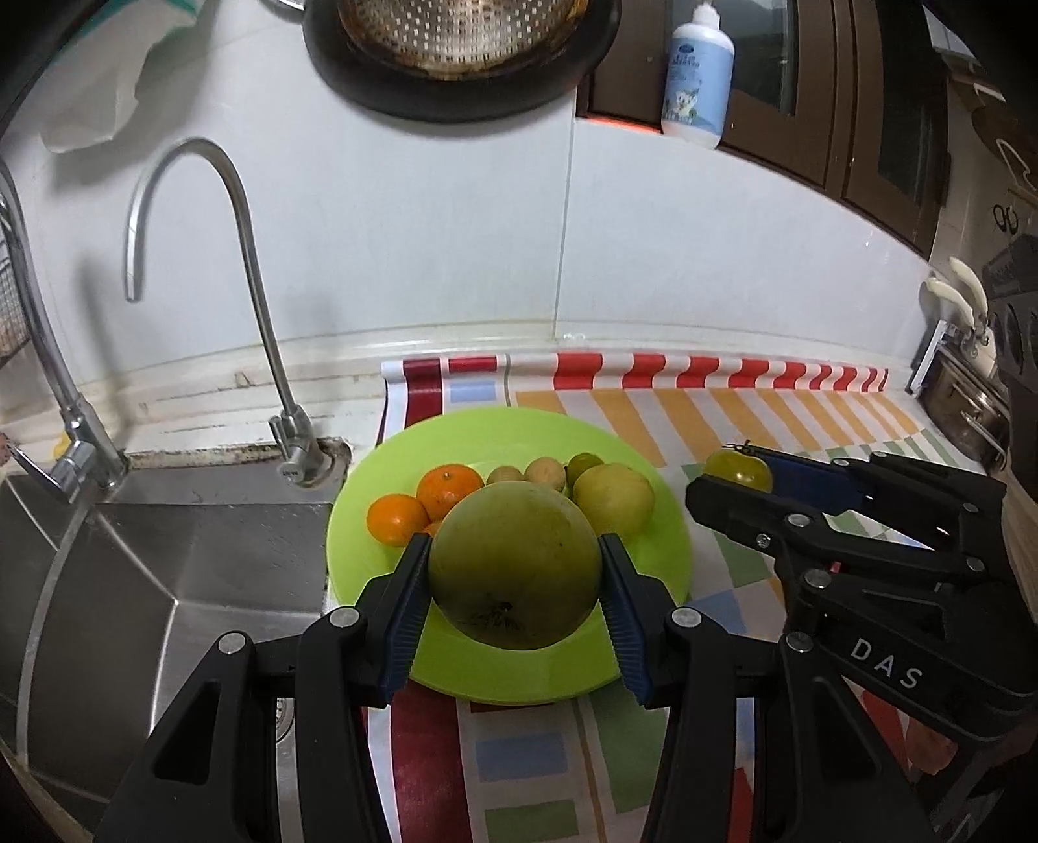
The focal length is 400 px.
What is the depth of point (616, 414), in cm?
34.9
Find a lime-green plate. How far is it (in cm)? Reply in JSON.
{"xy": [488, 437], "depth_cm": 29.7}
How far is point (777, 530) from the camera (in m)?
0.095
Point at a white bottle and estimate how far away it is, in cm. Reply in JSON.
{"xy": [689, 118], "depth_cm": 23.7}
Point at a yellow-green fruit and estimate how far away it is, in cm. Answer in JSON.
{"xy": [513, 557], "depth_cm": 9.1}
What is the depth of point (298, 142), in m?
0.206
